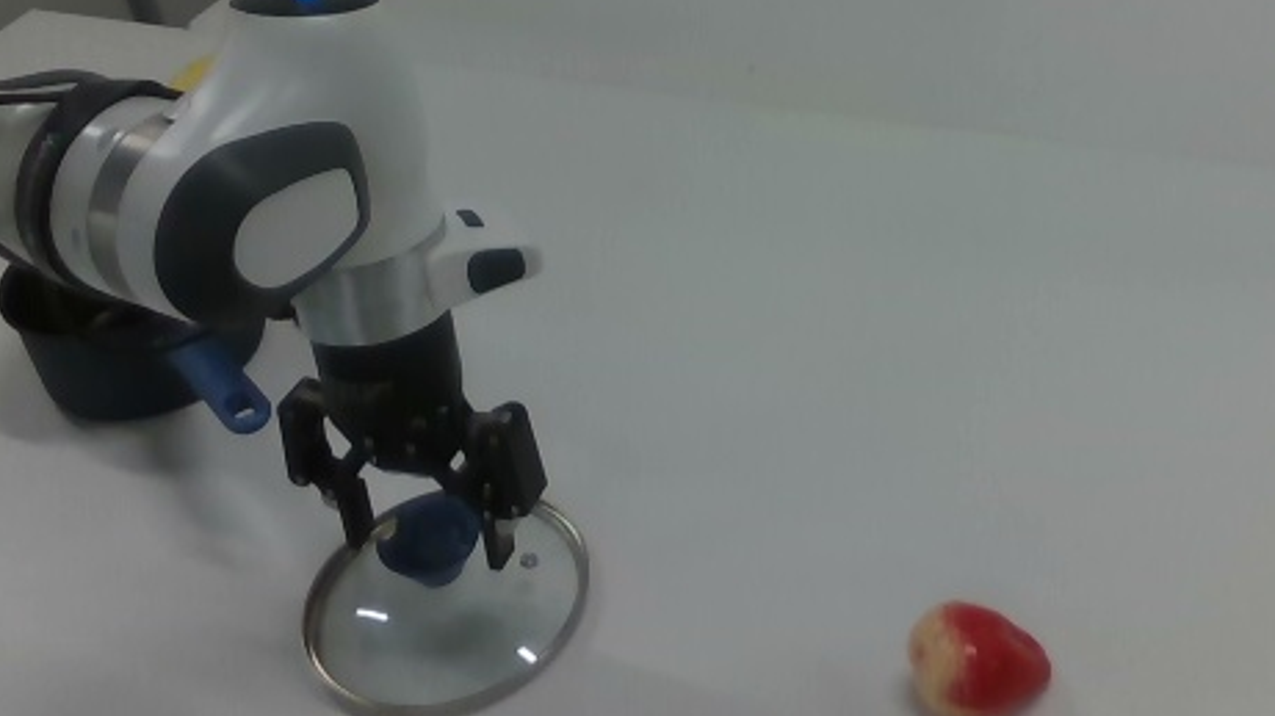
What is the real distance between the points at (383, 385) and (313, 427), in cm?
9.2
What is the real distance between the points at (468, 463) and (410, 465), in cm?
3.2
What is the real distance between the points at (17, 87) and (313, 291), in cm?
16.9
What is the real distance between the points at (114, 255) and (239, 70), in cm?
9.8
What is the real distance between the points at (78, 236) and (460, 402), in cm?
23.5
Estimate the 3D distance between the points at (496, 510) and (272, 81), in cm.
28.6
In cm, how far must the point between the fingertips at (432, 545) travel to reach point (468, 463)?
6.9
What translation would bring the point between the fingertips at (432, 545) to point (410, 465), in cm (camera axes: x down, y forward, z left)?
-5.4, -4.5, 0.5
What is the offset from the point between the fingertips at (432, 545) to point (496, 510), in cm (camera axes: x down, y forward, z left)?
-3.0, -5.0, -4.2
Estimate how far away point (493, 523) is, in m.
0.926
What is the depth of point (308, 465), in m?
0.945
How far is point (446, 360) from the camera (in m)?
0.884
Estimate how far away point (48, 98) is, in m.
0.782
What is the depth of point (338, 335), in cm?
84.1
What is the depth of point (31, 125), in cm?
77.1
